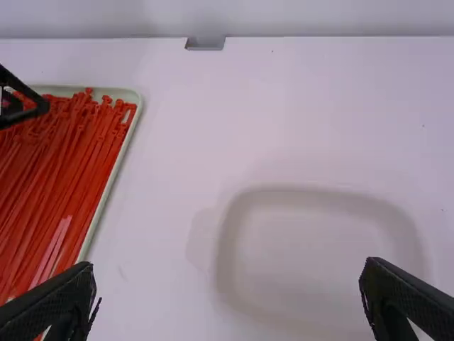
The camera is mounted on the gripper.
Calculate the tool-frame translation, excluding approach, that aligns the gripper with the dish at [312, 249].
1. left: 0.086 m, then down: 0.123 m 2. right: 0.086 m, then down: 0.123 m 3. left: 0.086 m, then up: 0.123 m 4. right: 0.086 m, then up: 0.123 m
2.
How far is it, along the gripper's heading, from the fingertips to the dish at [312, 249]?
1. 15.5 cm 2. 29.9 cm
1.
